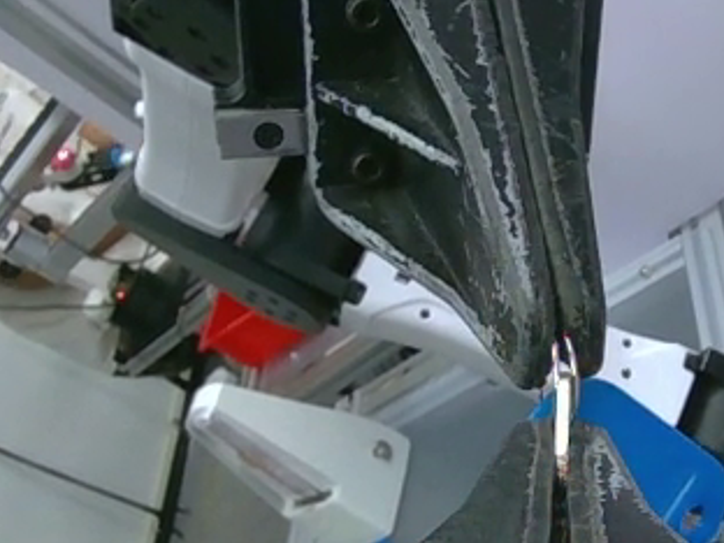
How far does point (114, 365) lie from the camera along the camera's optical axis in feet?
6.00

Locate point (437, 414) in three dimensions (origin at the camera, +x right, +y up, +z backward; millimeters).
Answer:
(76, -140, -992)

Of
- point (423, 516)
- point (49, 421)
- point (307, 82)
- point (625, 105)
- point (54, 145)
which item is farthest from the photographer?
point (49, 421)

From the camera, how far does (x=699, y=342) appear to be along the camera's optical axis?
771mm

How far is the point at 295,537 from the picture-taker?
105.4 cm

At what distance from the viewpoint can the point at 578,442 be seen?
0.13 meters

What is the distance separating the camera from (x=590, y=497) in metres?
0.11

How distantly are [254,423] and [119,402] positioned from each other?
7.970ft

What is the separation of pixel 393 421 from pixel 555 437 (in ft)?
3.03

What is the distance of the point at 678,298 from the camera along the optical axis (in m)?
0.82

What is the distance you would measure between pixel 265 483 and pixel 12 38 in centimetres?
42.1

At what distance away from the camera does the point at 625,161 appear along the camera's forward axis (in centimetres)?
81.8

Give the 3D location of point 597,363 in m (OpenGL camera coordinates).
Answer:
(0.035, -0.014, -0.147)

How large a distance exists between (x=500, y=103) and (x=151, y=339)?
5.453ft

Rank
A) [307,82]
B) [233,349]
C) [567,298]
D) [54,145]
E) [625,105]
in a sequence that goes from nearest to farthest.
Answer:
1. [567,298]
2. [307,82]
3. [625,105]
4. [54,145]
5. [233,349]

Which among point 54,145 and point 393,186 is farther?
point 54,145

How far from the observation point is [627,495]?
0.353 ft

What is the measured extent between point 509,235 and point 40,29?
69.2 centimetres

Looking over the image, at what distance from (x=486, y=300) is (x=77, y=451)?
119.93 inches

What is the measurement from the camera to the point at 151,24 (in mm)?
319

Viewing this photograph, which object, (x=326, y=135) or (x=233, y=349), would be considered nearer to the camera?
(x=326, y=135)

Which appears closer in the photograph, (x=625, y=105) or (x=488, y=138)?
(x=488, y=138)

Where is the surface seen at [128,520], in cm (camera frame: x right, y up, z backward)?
(-65.0, -71.8, -304.4)
